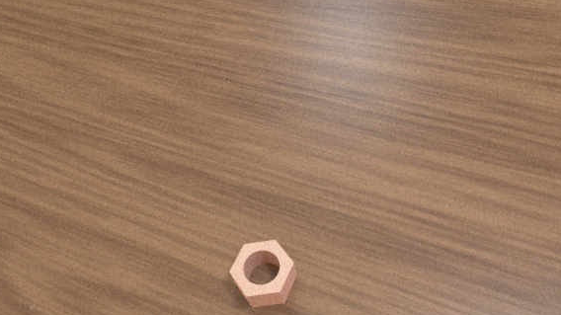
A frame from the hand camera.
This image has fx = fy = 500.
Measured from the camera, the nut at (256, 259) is twenty-four centimetres away.
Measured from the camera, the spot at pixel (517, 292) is twenty-two centimetres away.
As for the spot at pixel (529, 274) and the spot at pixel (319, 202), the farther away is the spot at pixel (319, 202).
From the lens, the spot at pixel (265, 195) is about twenty-seven centimetres away.
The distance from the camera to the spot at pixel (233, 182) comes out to twenty-seven centimetres.
